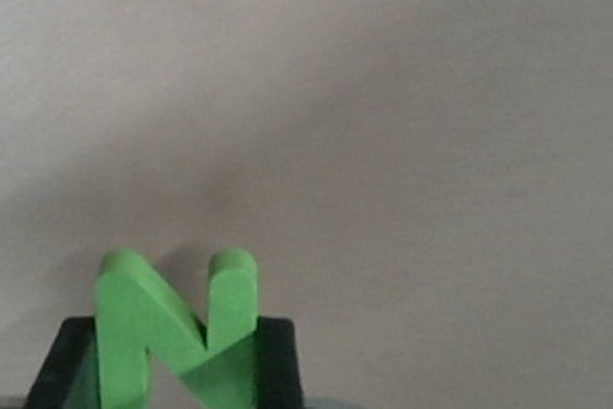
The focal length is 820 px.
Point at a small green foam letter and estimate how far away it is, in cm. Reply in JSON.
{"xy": [146, 321], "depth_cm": 15.1}
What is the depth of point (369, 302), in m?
0.181
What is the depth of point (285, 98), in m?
0.170
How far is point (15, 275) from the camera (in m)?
0.177
